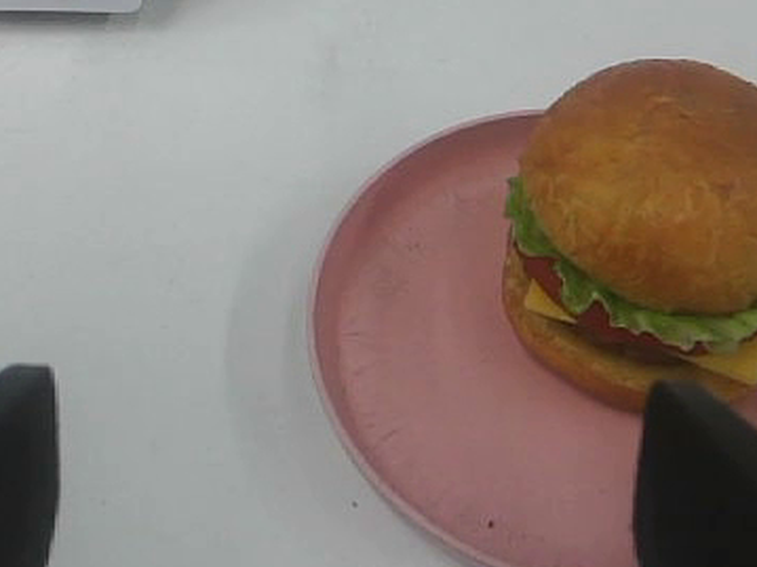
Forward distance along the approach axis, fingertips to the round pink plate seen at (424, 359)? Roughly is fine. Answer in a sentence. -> The approach depth from the fingertips to the round pink plate seen at (424, 359) is about 24 cm.
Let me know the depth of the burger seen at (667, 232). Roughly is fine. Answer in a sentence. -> Relative to the camera, the burger seen at (667, 232) sits at a depth of 33 cm.
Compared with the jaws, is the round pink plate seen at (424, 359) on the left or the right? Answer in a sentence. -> Relative to my fingers, the round pink plate seen at (424, 359) is on my right.
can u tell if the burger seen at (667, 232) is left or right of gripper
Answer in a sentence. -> The side of the gripper that the burger seen at (667, 232) is on is the right.
